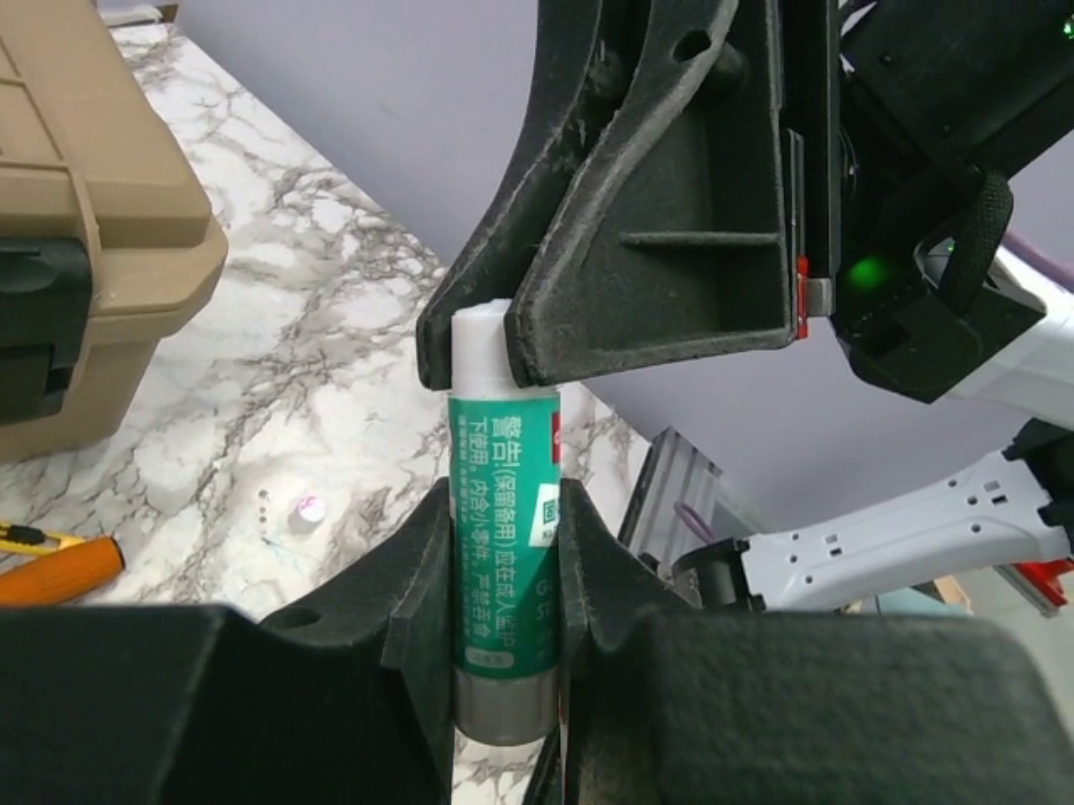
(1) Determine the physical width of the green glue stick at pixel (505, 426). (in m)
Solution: Approximately 0.018 meters.
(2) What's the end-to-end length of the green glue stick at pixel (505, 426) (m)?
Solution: I make the green glue stick at pixel (505, 426) about 0.076 meters.
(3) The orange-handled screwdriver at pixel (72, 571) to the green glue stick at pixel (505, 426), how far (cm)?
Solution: Estimated: 35.7 centimeters.
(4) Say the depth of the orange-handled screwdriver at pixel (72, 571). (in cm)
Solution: It's 35.1 centimeters away.
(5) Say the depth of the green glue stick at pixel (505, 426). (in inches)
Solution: That's 4.2 inches.
